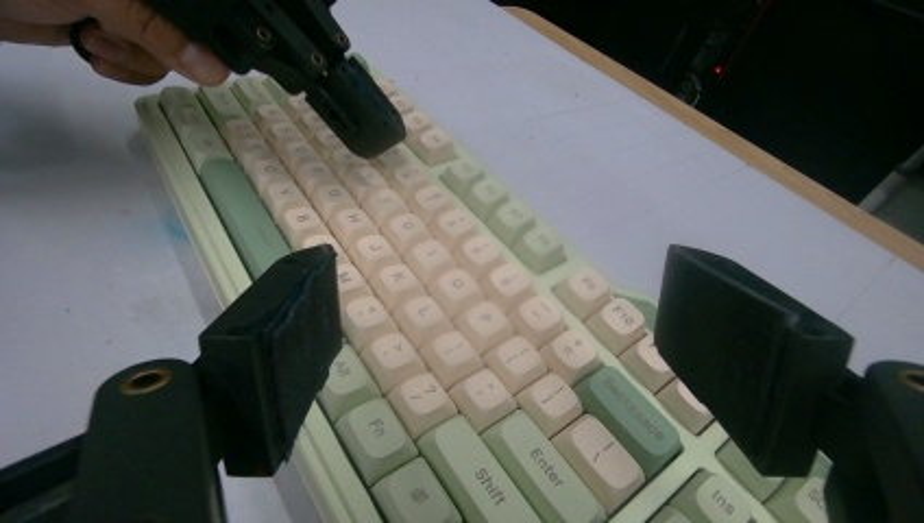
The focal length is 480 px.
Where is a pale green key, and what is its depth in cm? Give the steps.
Position in the image: (558, 495)
Edge pixels: (523, 491), (563, 460)
Size in the image = sqrt((563 - 523)^2 + (491 - 460)^2) = 51 px
Physical size: about 1.6 cm
Distance = focal length * physical size / size in the image = 480 * 1.6 / 51 = 15.1 cm
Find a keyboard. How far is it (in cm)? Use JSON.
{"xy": [504, 410], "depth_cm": 15.6}
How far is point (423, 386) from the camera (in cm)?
15.7
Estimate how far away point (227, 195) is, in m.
0.206
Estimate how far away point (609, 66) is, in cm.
54.5
